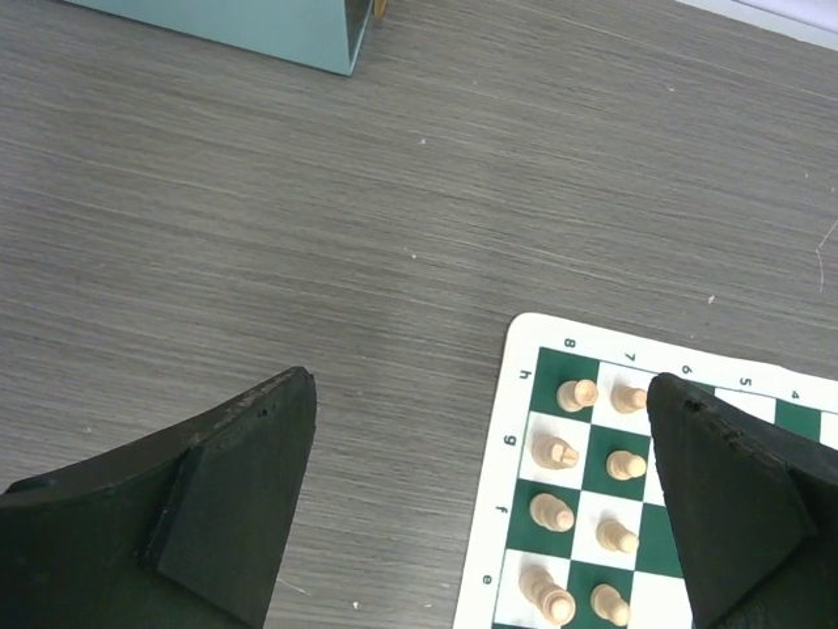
Input: How far from the tips of my gripper is the pawn at (545, 595)? In cm, please. Number only.
Output: 16.0
